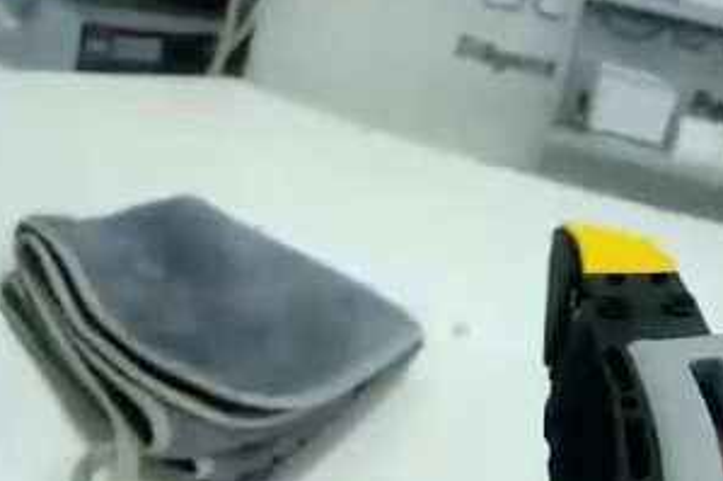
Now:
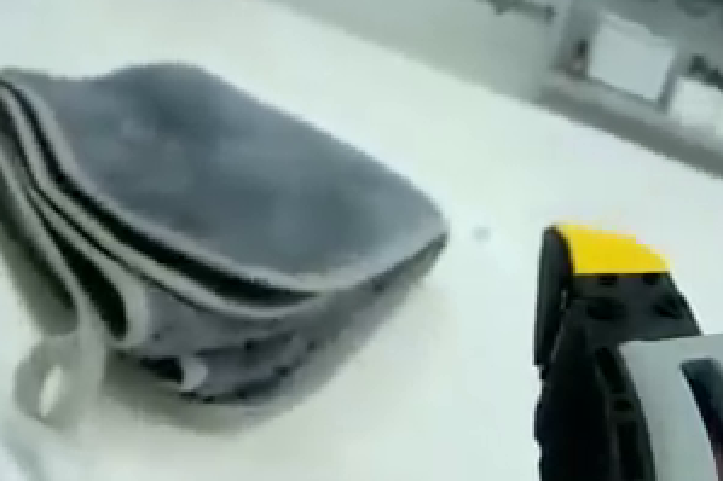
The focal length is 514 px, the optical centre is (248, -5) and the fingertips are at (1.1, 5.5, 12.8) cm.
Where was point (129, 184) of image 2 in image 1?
[147, 325]
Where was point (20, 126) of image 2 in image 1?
[49, 270]
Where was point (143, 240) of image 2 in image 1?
[162, 373]
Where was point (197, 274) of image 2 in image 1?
[206, 399]
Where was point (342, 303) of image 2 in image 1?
[326, 407]
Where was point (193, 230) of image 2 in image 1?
[202, 366]
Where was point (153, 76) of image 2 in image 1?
[162, 212]
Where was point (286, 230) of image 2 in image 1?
[280, 357]
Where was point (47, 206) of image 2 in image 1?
[80, 341]
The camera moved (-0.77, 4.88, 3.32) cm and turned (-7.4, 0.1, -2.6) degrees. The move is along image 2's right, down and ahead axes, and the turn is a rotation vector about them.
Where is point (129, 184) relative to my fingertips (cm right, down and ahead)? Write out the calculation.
Match in image 1: (147, 325)
Lens distortion: too large to triangulate
Depth ~ 17.3 cm
Right of the camera ~ -4.3 cm
Down from the camera ~ 6.8 cm
From the fingertips = (right, down, depth) - fingertips = (-4.3, 6.8, 17.3) - (1.1, 5.5, 12.8) = (-5.4, 1.3, 4.5) cm
If I closed now, would that point be between the fingertips? no
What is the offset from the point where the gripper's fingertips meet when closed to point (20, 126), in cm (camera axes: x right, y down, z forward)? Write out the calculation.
Match in image 1: (49, 270)
Lens distortion: too large to triangulate
Depth ~ 19.7 cm
Right of the camera ~ -9.7 cm
Down from the camera ~ 5.6 cm
From the fingertips = (right, down, depth) - fingertips = (-9.7, 5.6, 19.7) - (1.1, 5.5, 12.8) = (-10.8, 0.1, 6.9) cm
If I closed now, would that point be between the fingertips? no
